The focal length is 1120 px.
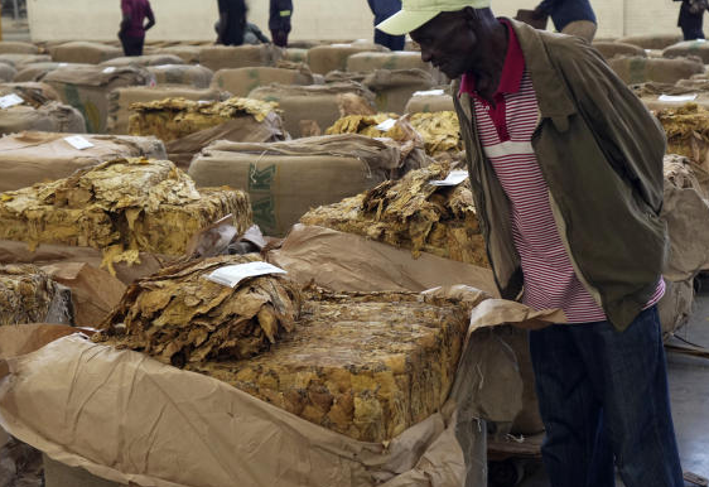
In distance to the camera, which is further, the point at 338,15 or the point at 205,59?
the point at 338,15

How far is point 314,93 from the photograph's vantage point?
708 centimetres

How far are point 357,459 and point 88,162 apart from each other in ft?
8.77

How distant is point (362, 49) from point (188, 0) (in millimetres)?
10732

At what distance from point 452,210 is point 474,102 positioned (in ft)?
3.65

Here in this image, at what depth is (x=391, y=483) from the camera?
7.14 ft

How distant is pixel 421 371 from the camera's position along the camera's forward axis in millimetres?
2358

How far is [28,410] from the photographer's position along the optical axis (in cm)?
243

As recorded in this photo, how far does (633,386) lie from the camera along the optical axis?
248cm

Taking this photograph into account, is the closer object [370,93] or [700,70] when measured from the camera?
[370,93]

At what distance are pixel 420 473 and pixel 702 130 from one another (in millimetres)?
3587

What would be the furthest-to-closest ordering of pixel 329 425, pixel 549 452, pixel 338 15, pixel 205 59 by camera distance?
pixel 338 15
pixel 205 59
pixel 549 452
pixel 329 425

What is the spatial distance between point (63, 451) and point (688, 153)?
370 cm

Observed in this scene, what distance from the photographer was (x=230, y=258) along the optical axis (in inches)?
110

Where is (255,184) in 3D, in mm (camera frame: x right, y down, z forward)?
(-422, -250, 4778)

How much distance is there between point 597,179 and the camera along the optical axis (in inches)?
93.2

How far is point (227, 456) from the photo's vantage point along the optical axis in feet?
7.31

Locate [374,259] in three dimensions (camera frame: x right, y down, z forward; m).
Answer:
(0.06, 0.05, 3.60)

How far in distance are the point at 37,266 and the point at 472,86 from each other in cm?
172

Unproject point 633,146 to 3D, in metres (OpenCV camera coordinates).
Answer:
(0.61, -0.21, 2.42)

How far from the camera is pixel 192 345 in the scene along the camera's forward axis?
239 cm

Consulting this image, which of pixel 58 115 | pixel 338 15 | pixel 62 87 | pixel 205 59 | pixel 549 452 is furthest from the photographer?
pixel 338 15

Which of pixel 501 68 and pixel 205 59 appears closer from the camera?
pixel 501 68
